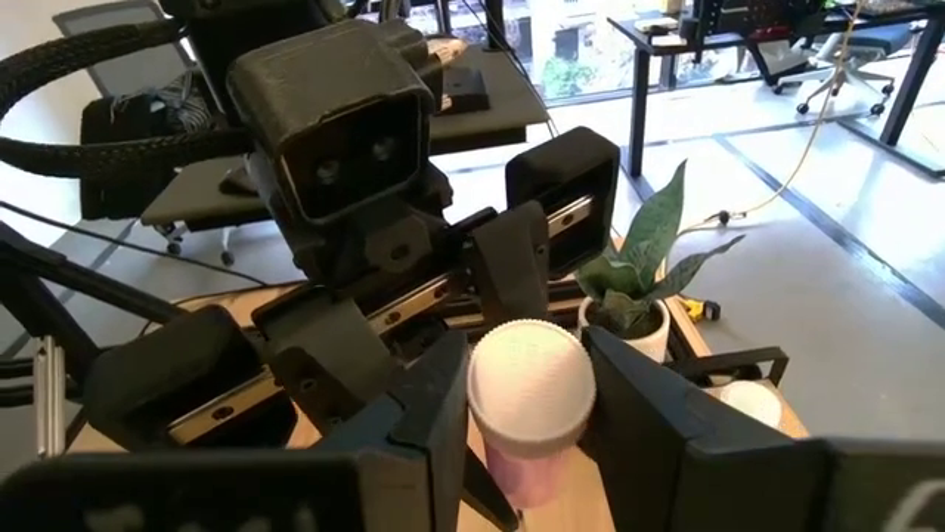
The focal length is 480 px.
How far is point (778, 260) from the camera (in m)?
2.031
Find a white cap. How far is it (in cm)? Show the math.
Pixel: (529, 386)
Opposite edges: (531, 321), (531, 457)
Size in the image = 457 - 321 = 136 px
True size ≈ 2.6 cm
Distance from the camera = focal length * true size / size in the image = 480 * 2.6 / 136 = 9.2 cm
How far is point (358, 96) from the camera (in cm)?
12.4
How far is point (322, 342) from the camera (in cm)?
14.0
